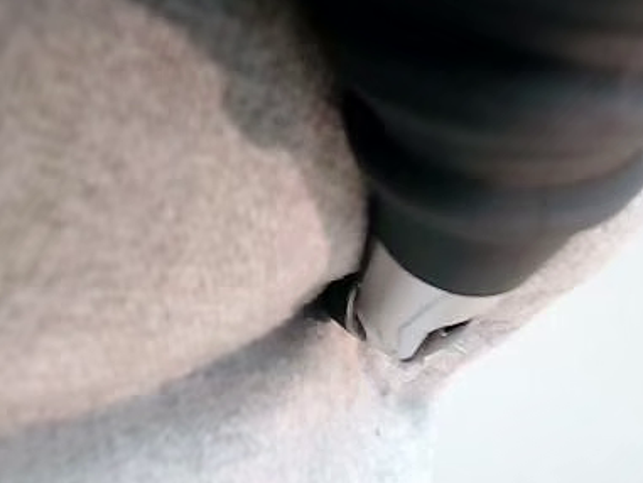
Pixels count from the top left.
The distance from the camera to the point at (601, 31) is 0.052 meters.
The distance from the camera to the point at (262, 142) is 0.070 meters.
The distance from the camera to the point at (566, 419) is 0.533 meters.
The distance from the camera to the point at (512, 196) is 0.067 meters.
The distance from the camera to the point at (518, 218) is 0.069 meters.
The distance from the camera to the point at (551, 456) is 0.532 meters.
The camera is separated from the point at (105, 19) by 0.055 meters.
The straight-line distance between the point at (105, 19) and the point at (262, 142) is 0.023 meters.
